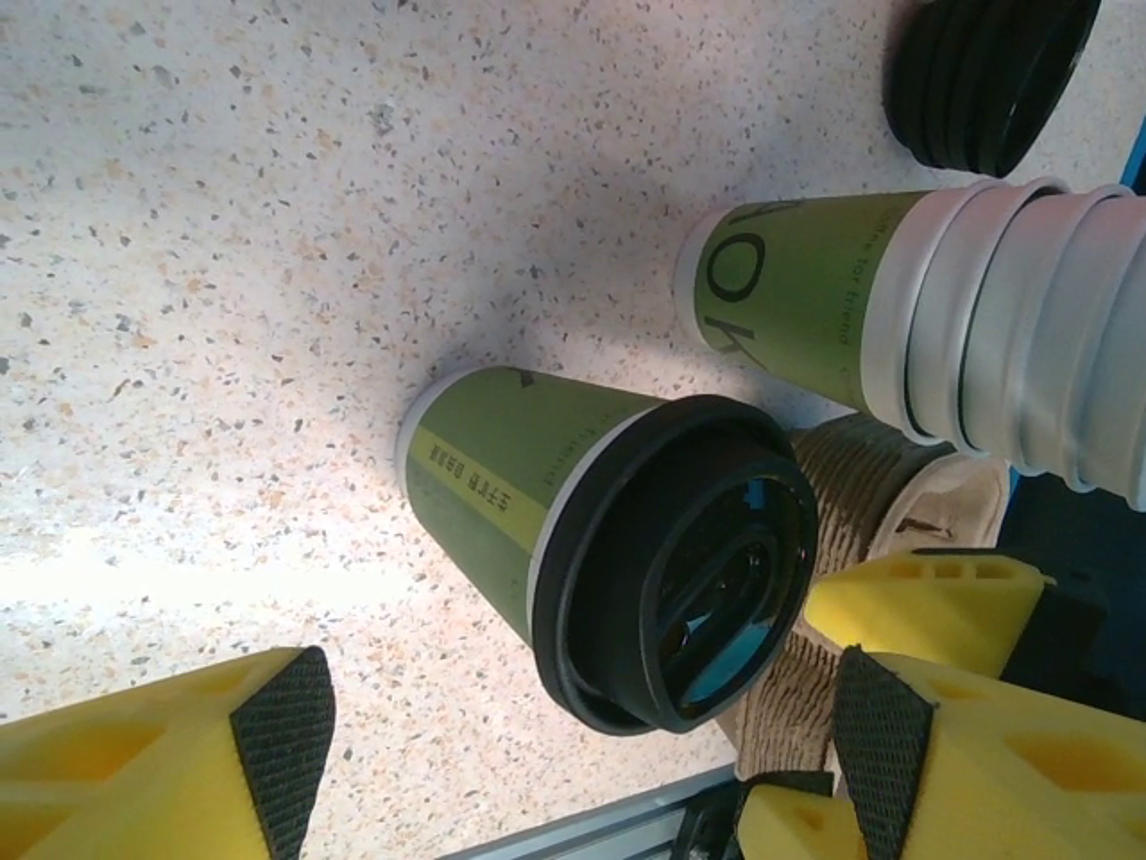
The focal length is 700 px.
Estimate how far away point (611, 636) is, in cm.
14.3
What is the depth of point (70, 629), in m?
0.190
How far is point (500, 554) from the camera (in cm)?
16.6
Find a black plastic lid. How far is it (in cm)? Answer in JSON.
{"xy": [600, 538], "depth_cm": 14.8}
